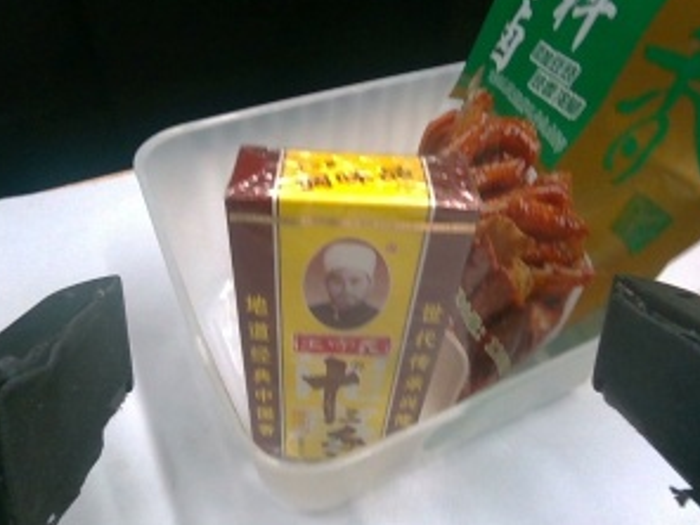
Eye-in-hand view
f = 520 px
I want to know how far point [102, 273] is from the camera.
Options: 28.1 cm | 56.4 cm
28.1 cm
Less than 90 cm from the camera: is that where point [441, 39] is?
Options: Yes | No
No
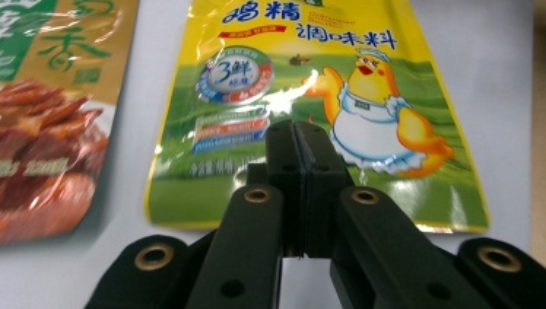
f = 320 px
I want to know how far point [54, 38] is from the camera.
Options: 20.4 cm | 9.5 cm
20.4 cm
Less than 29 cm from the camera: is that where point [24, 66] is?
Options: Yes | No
Yes
